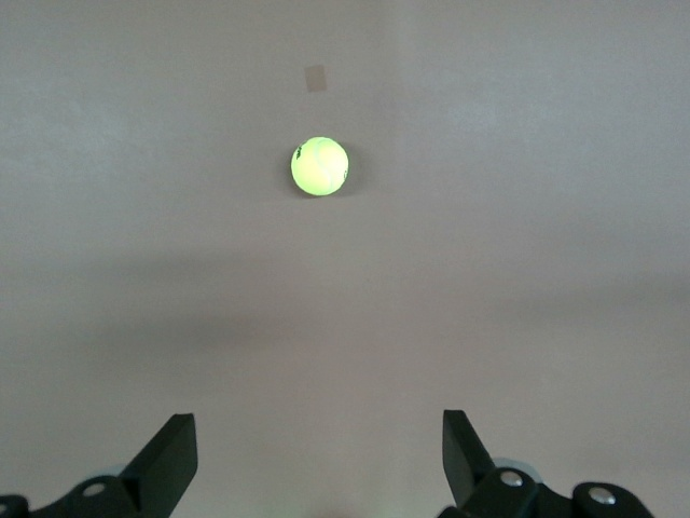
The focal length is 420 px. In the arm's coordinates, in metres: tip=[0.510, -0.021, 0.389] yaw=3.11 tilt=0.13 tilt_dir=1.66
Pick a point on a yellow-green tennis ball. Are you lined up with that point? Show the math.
Yellow-green tennis ball: at (319, 161)
Spot straight below the gripper: (335, 245)
Gap right in the picture ≈ -0.014 m
Gap up in the picture ≈ 0.108 m
Picture right, in the arm's axes = (cos(yaw), sin(yaw)) = (cos(3.11), sin(3.11)) = (-1.000, 0.032)
Picture up, in the arm's axes = (-sin(yaw), cos(yaw)) = (-0.032, -1.000)
Move = gap right × picture right + gap up × picture up = -0.014 × (-1.000, 0.032) + 0.108 × (-0.032, -1.000) = (0.011, -0.108) m
Target = tip + move = (0.510, -0.021) + (0.011, -0.108) = (0.521, -0.129) m
Length of the move = √(0.011² + (-0.108)²) = 0.109 m
Lined up (within 0.02 m)? 0.109 ≥ 0.02, so no
